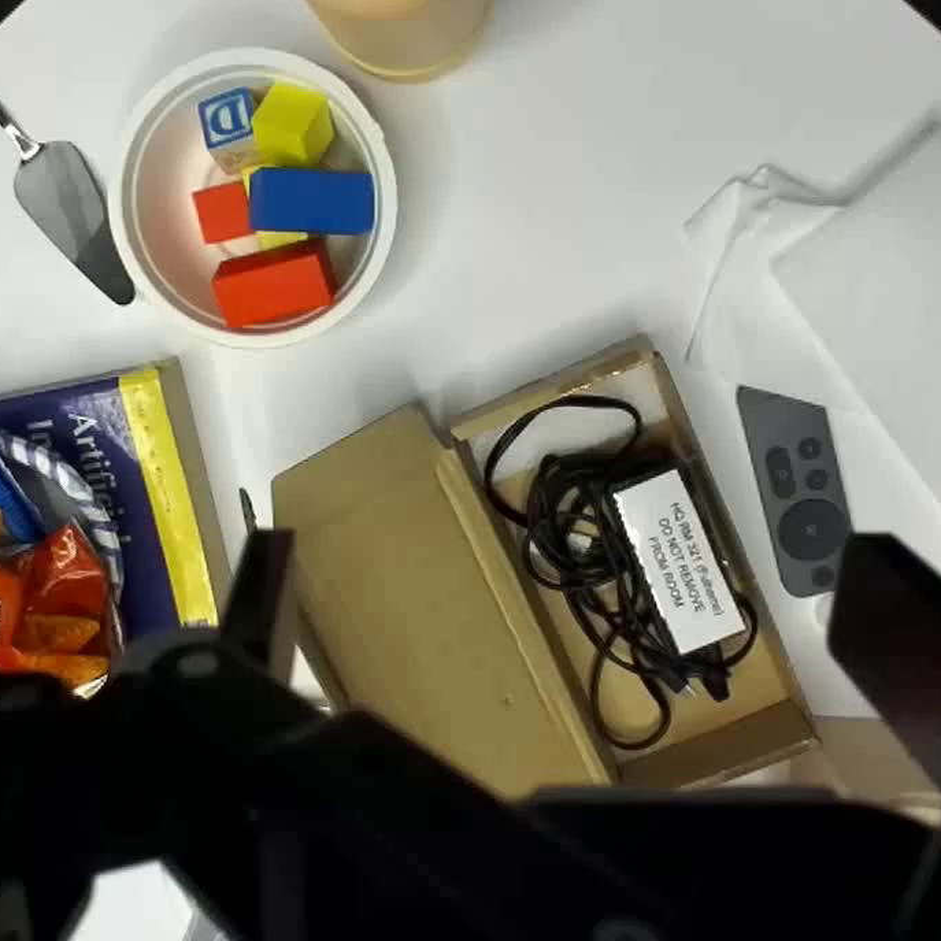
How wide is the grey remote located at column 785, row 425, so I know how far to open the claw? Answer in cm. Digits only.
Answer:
4.7
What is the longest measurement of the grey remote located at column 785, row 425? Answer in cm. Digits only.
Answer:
12.4
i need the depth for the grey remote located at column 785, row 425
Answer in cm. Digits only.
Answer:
59.3
